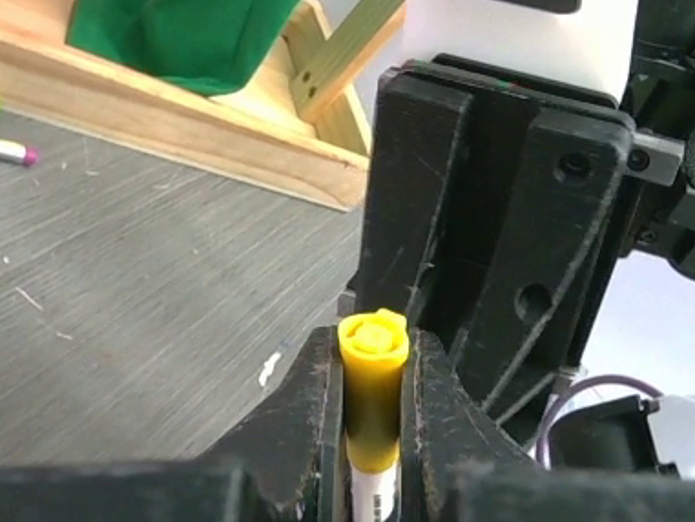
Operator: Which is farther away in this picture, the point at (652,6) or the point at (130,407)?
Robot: the point at (130,407)
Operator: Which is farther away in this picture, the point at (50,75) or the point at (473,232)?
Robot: the point at (50,75)
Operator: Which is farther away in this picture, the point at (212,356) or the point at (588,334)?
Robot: the point at (212,356)
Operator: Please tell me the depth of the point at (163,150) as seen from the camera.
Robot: approx. 507 mm
